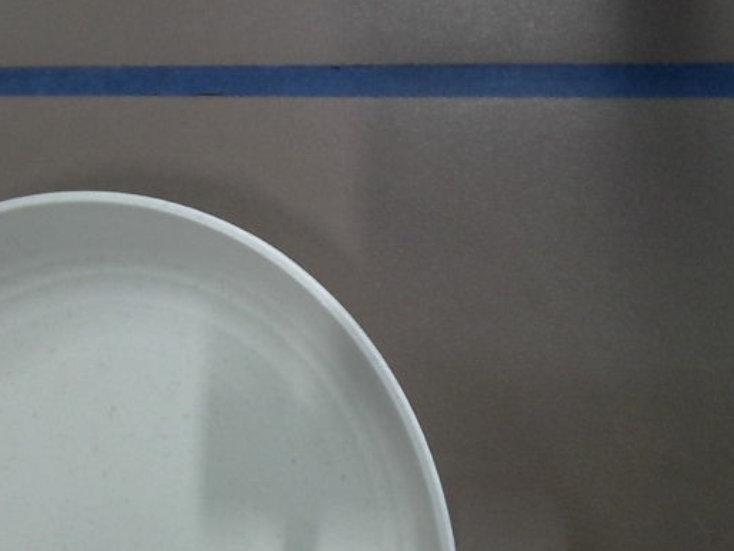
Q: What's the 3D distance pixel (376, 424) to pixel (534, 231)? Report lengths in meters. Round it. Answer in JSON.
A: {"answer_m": 0.07}
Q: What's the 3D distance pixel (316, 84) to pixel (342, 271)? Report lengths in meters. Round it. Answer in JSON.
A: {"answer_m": 0.06}
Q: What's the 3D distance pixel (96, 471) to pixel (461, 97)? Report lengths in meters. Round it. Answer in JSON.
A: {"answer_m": 0.15}
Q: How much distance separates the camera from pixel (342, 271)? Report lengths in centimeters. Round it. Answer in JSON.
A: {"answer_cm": 19}
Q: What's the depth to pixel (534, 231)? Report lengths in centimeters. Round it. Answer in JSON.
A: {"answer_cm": 18}
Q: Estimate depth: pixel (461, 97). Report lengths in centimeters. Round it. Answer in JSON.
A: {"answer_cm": 19}
